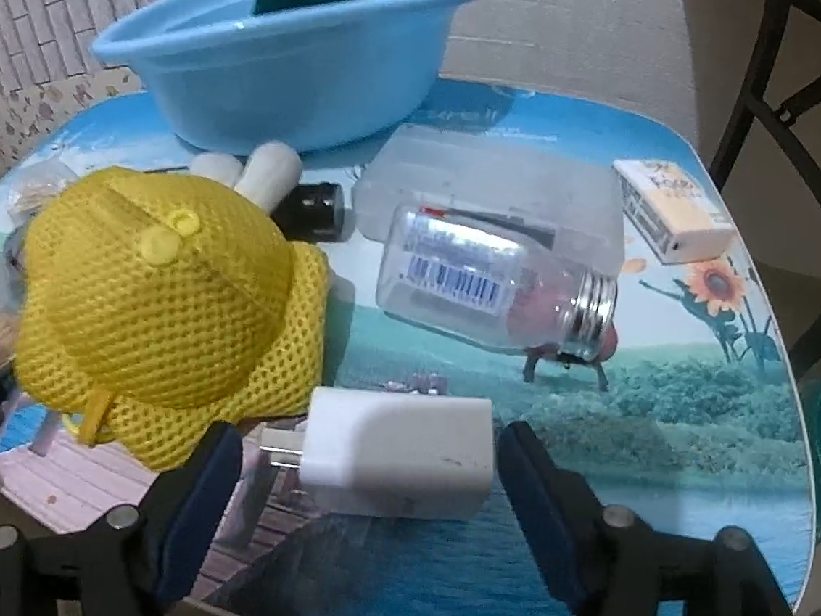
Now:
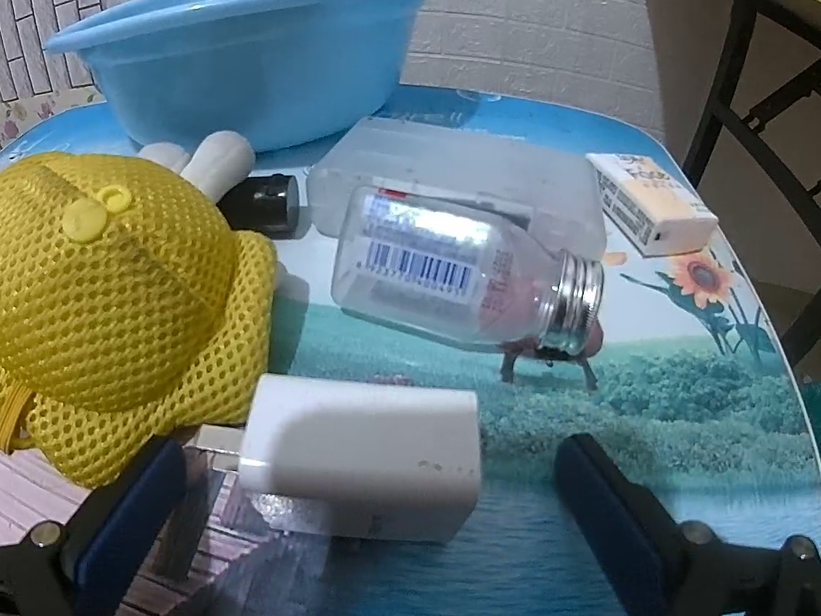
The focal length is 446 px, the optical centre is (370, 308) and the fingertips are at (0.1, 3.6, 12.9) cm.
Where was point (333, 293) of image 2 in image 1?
[377, 297]
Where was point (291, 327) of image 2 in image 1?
[341, 326]
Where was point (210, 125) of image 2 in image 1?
[258, 130]
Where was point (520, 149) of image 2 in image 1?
[550, 161]
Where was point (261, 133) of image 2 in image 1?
[305, 136]
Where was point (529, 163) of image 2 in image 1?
[557, 177]
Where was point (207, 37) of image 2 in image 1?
[253, 50]
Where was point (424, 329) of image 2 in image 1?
[457, 333]
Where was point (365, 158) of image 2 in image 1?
[407, 170]
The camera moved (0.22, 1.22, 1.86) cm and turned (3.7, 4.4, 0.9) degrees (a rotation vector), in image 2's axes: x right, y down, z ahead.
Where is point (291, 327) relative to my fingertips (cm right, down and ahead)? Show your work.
Match in image 1: (341, 326)
Lens distortion: small
With the camera's turn undone = (341, 326) rotated by (-3.7, -4.4, -0.9) degrees = (307, 356)
Disparity in y = 356 − 327 = 29 px
Pixels from centre = 356 − 308 = 48 px
Depth = (focal length × move down − pixels from centre × move ahead) ÷ disparity = (446 × 1.22 − 48 × 1.86) ÷ 29 = (544.12 − 89.28) ÷ 29 = 454.84 ÷ 29 = 15.7 cm
Right of the camera = (x − centre x) × depth ÷ focal length = (291 − 370) × 15.7 ÷ 446 = -2.8 cm
Down from the camera = (y − centre y) × depth ÷ focal length = (327 − 308) × 15.7 ÷ 446 = 0.7 cm
From the fingertips = (right, down, depth) − fingertips = (-2.8, 0.7, 15.7) − (0.1, 3.6, 12.9) = (-2.9, -2.9, 2.8) cm
Between the fingers? no
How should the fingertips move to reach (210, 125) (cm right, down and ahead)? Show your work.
Match in image 1: (258, 130)
Lens distortion: too large to triangulate
Depth ≈ 20.4 cm
Right of the camera ≈ -8.2 cm
Down from the camera ≈ -9.4 cm
From the fingertips = (right, down, depth) − fingertips = (-8.2, -9.4, 20.4) − (0.1, 3.6, 12.9) = (-8.3, -13.0, 7.5) cm
Between the fingers? no
